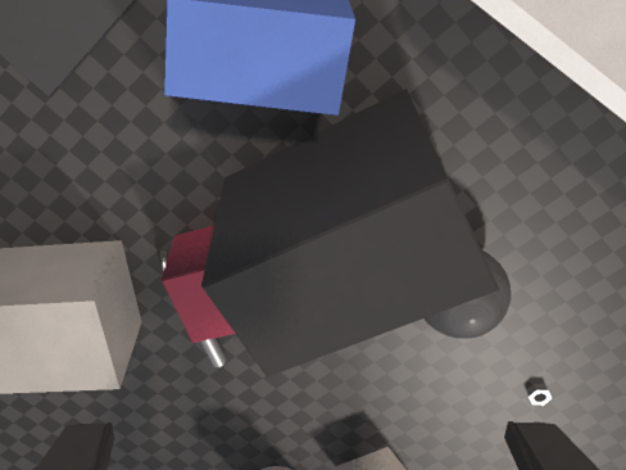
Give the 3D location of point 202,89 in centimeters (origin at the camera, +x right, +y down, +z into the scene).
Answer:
(-3.6, -4.7, 20.3)

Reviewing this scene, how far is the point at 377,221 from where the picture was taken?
194 millimetres

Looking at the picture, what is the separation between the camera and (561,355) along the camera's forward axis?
1.081ft

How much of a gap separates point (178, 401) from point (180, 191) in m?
0.128

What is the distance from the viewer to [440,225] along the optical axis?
0.195 meters

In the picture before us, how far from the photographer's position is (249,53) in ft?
0.649

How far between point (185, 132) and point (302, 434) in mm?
186

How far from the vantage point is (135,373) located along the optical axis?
33.2 centimetres

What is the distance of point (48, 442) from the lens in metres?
0.359

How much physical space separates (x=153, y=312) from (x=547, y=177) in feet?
0.625

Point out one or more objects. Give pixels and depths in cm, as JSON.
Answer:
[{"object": "box", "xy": [341, 239], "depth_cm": 19.7}, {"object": "block", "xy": [258, 43], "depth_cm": 19.6}, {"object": "nut", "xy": [539, 397], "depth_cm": 34.2}]

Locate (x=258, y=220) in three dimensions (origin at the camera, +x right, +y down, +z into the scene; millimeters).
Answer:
(-20, -5, 224)

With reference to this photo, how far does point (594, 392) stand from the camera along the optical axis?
34.3 cm

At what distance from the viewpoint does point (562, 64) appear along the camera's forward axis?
0.206 meters
